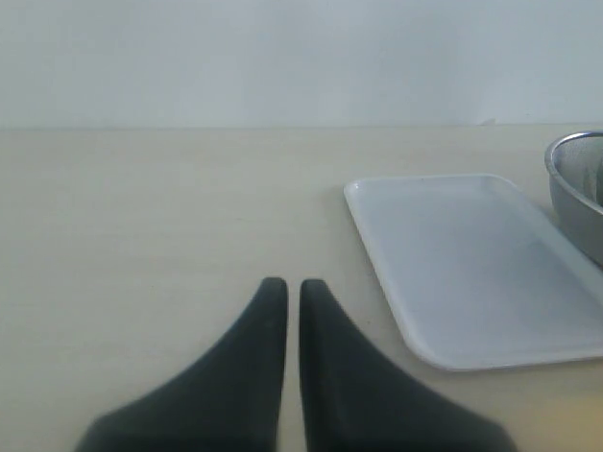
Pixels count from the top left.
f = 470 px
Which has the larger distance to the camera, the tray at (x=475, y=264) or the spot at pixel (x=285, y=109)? The farther one is the spot at pixel (x=285, y=109).
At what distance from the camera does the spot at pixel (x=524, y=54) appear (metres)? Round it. I'd estimate 0.65 m.
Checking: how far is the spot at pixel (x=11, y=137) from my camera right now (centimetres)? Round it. 62 cm.
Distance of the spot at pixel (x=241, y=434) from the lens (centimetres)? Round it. About 5 cm.
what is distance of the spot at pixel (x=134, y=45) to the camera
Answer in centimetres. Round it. Estimated at 59 cm.
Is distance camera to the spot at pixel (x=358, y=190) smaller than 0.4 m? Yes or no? no
